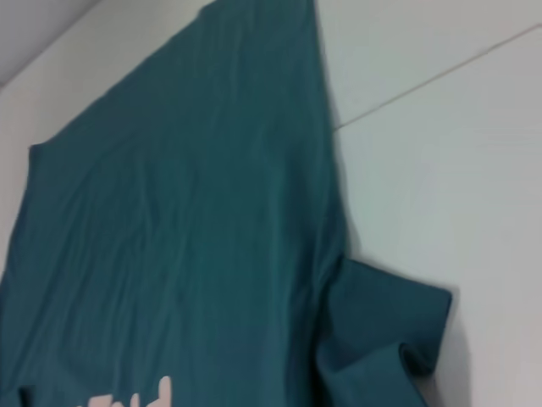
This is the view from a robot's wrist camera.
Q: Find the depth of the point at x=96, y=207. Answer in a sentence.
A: The distance between the lens and the point at x=96, y=207 is 63.5 cm.
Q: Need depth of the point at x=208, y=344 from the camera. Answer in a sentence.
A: The distance from the camera to the point at x=208, y=344 is 40.1 cm.
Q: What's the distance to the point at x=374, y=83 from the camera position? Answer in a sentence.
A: The point at x=374, y=83 lies at roughly 42.1 cm from the camera.
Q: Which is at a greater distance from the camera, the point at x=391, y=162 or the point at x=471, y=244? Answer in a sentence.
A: Out of the point at x=391, y=162 and the point at x=471, y=244, the one further from the camera is the point at x=391, y=162.
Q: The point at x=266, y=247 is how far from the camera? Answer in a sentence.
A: The point at x=266, y=247 has a depth from the camera of 40.9 cm.
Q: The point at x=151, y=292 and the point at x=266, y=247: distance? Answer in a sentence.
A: A string stretched from the point at x=151, y=292 to the point at x=266, y=247 would measure 13.8 cm.
